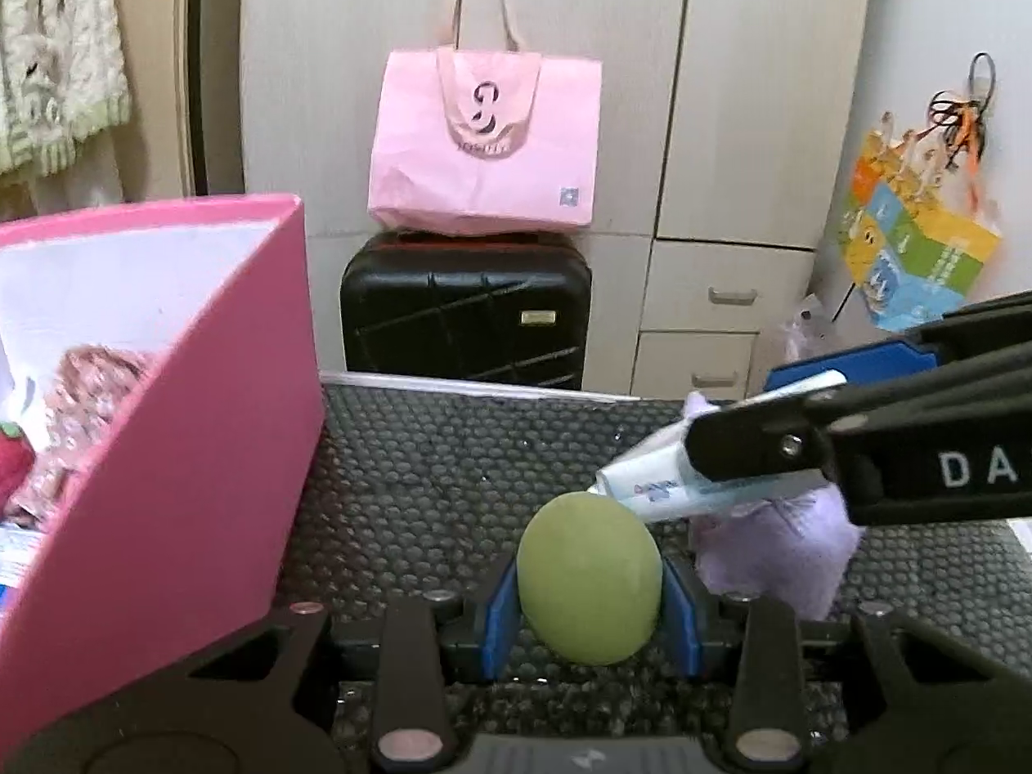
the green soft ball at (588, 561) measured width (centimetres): 3.2
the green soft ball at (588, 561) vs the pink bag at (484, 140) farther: pink bag
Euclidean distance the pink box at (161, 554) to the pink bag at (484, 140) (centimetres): 79.2
